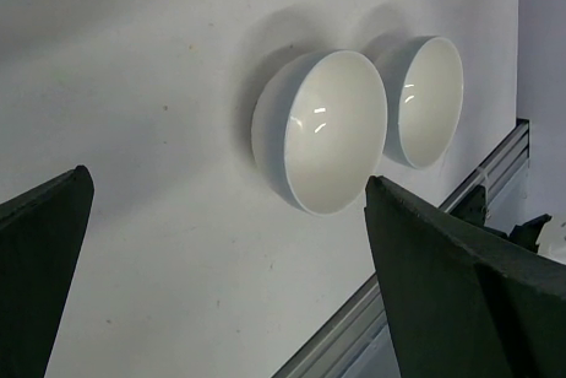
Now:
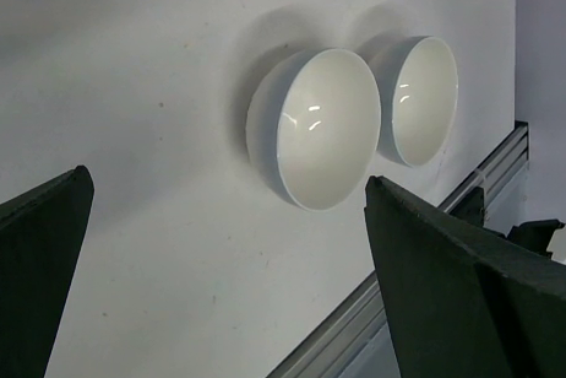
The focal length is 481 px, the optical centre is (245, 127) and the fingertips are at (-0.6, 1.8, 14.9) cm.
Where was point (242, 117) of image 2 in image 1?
[247, 120]
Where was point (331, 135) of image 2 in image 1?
[337, 137]
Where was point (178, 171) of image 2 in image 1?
[182, 174]
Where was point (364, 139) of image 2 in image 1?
[371, 141]
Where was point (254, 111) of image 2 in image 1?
[260, 114]
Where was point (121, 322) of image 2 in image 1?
[124, 326]
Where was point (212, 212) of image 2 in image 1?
[216, 216]
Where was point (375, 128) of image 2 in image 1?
[382, 130]
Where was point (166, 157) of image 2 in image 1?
[169, 160]
